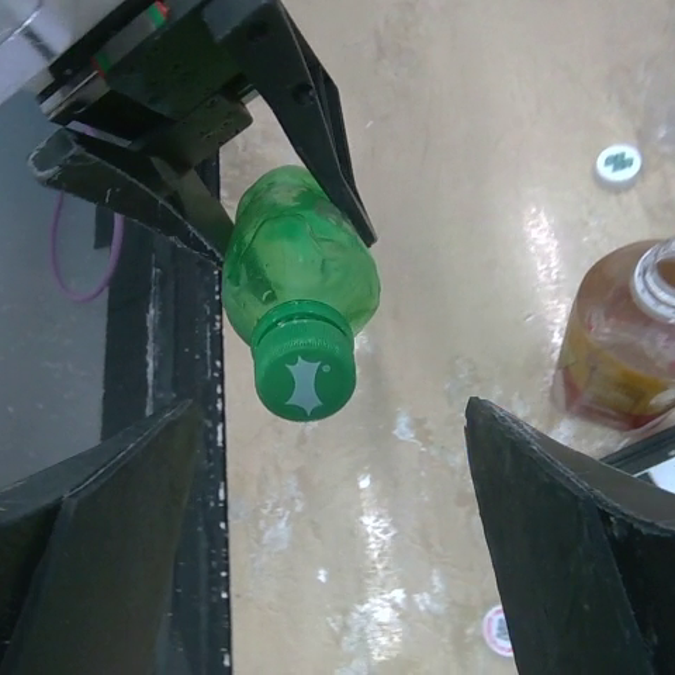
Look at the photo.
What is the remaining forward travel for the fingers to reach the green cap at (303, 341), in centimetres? 1.6 cm
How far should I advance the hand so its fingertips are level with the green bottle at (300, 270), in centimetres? 5.3 cm
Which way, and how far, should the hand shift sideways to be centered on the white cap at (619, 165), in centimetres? right 20.0 cm
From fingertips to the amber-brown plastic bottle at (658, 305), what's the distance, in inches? 5.3 in
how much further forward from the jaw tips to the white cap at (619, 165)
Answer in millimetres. 260 mm
